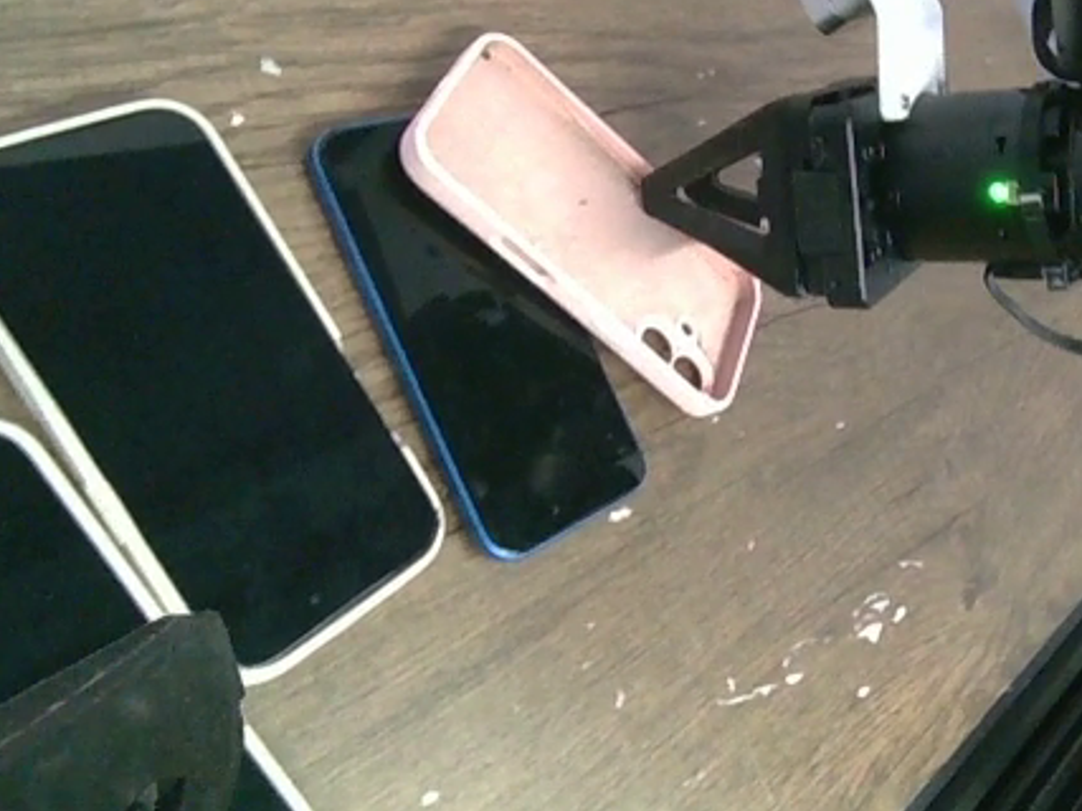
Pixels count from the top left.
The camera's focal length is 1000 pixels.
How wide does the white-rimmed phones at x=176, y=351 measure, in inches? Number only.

3.0

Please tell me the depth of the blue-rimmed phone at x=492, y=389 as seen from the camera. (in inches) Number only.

12.6

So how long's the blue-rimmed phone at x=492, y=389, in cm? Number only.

14.7

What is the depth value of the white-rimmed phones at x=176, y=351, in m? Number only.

0.258

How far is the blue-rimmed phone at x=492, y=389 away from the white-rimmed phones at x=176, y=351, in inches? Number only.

3.7

